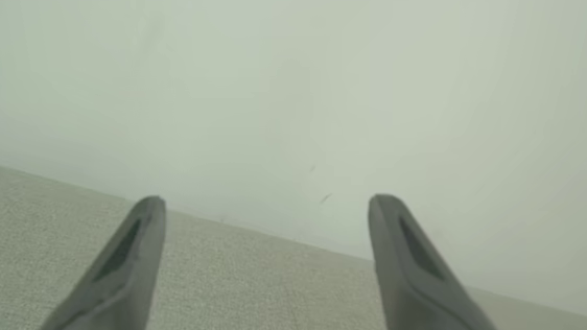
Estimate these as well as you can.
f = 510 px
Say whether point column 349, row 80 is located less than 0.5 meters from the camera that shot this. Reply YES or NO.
NO.

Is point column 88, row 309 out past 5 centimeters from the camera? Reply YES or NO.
YES.

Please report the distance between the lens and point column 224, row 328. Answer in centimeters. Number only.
33.6

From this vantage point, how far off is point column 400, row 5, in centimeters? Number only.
61.1

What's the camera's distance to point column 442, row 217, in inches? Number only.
28.6

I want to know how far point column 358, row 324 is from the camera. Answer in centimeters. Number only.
40.9

